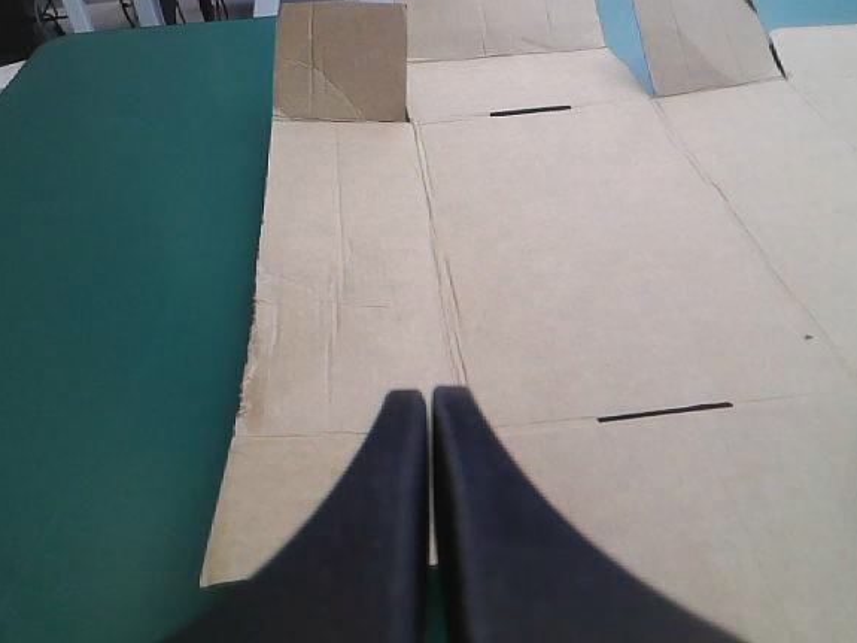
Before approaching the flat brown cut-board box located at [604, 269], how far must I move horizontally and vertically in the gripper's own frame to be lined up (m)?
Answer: right: 0.096, then down: 0.073
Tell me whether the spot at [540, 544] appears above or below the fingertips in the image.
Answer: below
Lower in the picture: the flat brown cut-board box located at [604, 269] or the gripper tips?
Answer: the gripper tips
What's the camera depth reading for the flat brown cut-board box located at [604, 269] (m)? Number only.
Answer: 0.380
